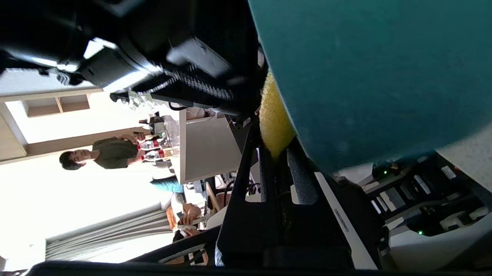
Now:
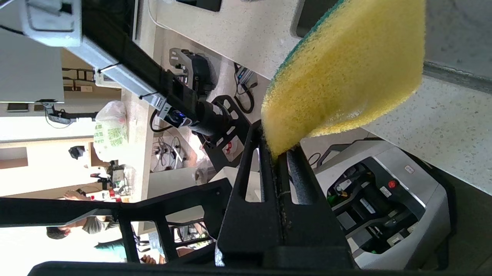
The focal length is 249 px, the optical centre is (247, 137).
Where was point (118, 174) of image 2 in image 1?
[160, 127]
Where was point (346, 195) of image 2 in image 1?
[397, 167]
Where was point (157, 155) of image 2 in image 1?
hidden
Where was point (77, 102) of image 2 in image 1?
hidden
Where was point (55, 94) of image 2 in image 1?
hidden
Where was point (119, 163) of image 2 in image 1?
[160, 115]
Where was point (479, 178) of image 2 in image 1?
out of view
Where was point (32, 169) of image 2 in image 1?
[91, 112]
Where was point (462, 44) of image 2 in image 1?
out of view
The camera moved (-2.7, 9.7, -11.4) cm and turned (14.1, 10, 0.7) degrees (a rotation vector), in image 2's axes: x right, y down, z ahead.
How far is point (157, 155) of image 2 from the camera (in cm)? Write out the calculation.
Match in image 1: hidden, so can't triangulate
Depth ≈ 344.4 cm
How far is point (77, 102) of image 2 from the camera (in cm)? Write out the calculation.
Match in image 1: hidden, so can't triangulate
Depth ≈ 292.3 cm
